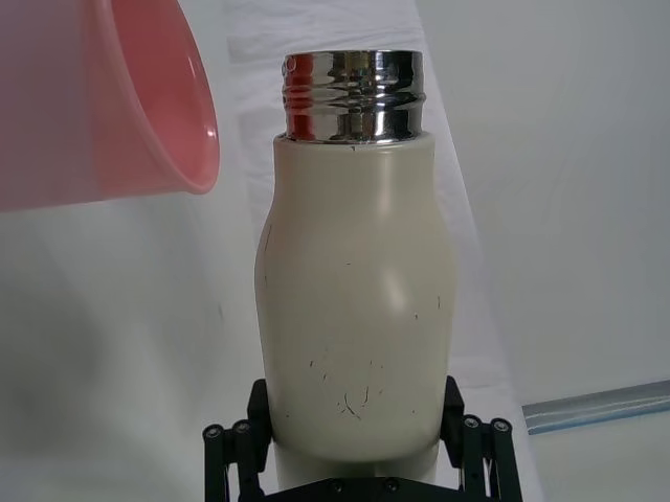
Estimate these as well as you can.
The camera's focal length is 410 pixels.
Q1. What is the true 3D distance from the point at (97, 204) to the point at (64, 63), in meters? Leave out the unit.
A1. 0.143

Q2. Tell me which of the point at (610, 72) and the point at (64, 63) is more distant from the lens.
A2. point at (610, 72)

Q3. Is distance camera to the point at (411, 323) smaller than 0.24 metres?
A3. yes

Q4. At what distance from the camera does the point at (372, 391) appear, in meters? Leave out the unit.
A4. 0.133

